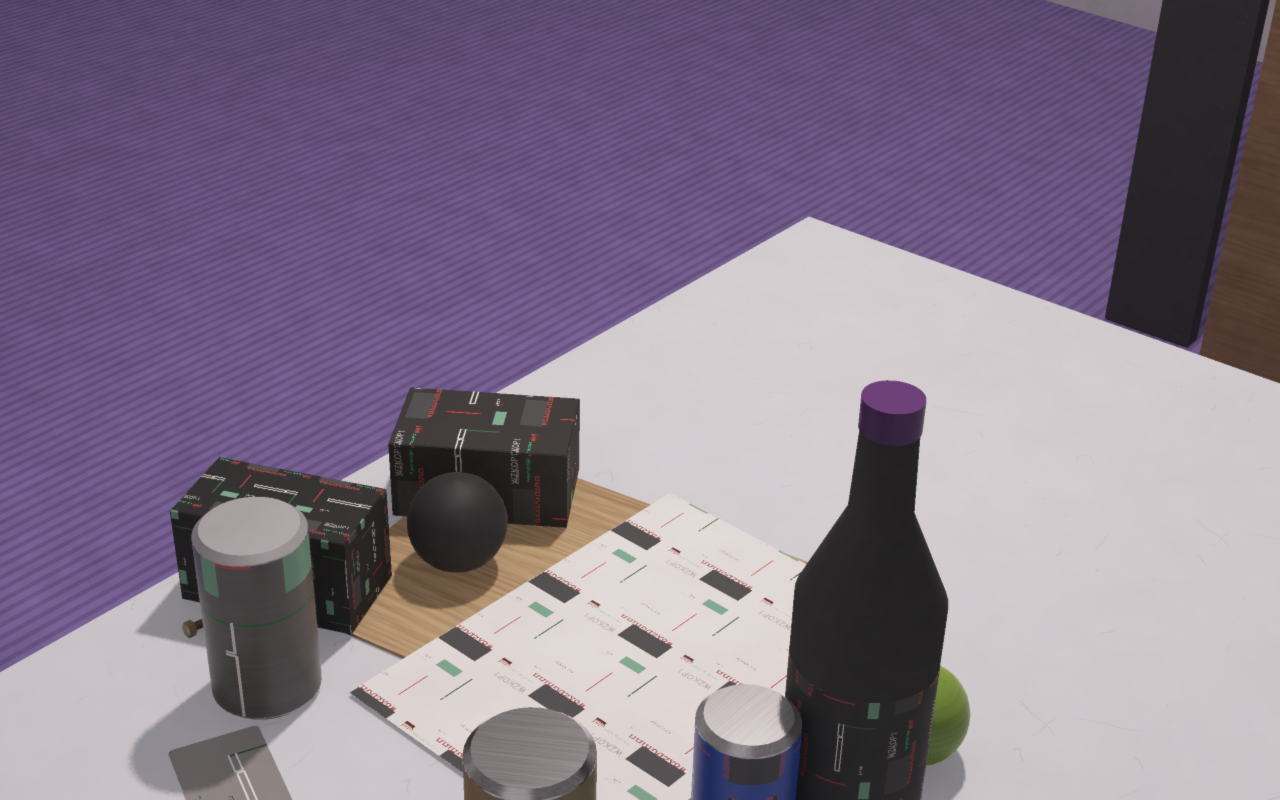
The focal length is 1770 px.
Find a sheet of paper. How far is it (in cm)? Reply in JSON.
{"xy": [611, 647], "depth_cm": 111.9}
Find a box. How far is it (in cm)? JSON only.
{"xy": [490, 449], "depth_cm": 120.0}
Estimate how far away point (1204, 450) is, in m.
1.337
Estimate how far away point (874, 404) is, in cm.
80.6
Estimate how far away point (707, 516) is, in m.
1.243
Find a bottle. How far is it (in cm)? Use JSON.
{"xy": [870, 621], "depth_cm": 83.8}
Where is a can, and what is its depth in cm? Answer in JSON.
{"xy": [258, 607], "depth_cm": 101.0}
